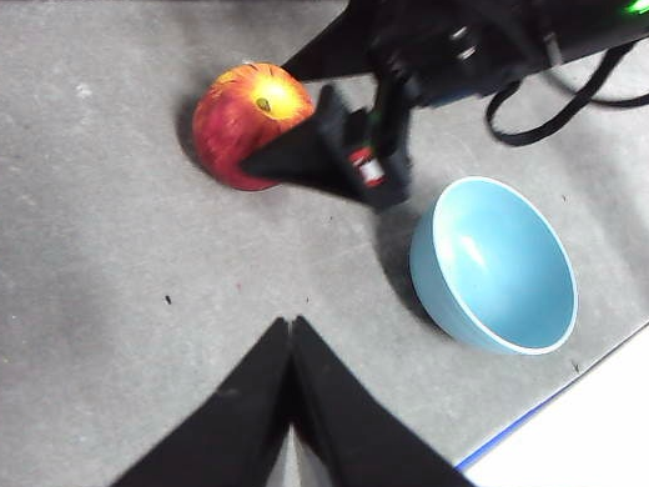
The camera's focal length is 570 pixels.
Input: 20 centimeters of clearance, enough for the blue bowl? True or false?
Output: True
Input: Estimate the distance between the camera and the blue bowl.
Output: 43 centimeters
